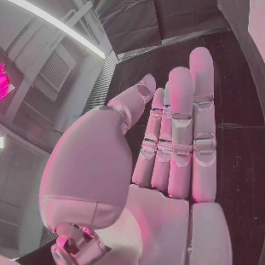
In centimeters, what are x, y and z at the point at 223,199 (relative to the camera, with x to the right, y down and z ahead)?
(50.8, 31.1, 49.5)

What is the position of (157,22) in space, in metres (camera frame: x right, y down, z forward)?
(0.234, -0.793, 0.843)

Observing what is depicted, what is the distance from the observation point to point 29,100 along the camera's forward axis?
115.2 centimetres

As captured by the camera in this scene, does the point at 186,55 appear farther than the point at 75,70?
No

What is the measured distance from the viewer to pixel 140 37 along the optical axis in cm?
100.2

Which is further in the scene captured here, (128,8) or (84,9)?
(84,9)

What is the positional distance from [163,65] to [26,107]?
67.75 inches

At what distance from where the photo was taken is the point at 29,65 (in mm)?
1082

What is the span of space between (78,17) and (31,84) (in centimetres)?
112.6

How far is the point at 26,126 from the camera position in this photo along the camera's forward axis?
1.15m

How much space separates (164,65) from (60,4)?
2.27 m

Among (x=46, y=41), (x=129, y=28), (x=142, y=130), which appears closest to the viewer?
(x=142, y=130)

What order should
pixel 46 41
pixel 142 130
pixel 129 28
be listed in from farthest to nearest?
pixel 46 41, pixel 129 28, pixel 142 130

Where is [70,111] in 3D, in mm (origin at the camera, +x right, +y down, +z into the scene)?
(-937, -246, 1571)

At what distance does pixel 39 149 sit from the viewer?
1.29 m

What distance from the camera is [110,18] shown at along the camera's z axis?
3.021ft

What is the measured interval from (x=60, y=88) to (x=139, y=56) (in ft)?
3.95

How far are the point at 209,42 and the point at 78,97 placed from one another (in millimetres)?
1766

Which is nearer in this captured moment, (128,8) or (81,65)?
(128,8)

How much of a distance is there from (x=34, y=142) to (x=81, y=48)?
1.41m

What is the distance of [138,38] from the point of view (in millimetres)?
1022

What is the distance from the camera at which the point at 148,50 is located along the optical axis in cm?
104.9

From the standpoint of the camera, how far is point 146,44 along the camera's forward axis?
103.8 cm
